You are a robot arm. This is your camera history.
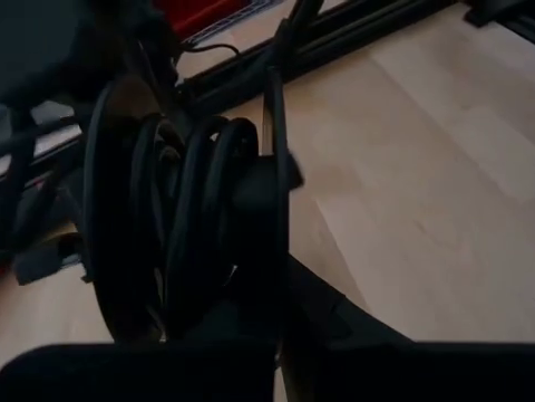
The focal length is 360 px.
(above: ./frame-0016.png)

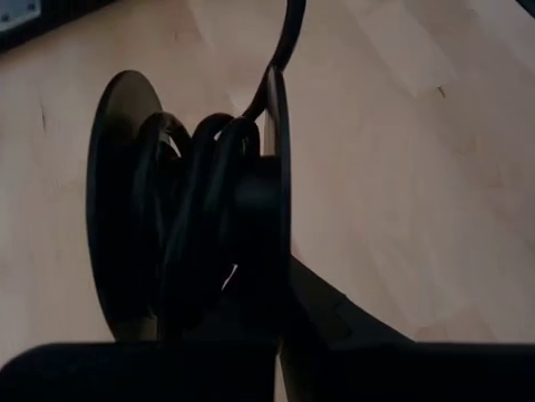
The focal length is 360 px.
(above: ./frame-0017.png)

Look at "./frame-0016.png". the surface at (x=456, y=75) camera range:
36.6 centimeters.
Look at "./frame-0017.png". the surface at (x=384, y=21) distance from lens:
32.5 centimeters.
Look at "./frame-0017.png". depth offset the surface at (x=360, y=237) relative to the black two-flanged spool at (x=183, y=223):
17.2 centimeters.
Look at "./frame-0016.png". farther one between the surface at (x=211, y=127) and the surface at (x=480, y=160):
The surface at (x=480, y=160).
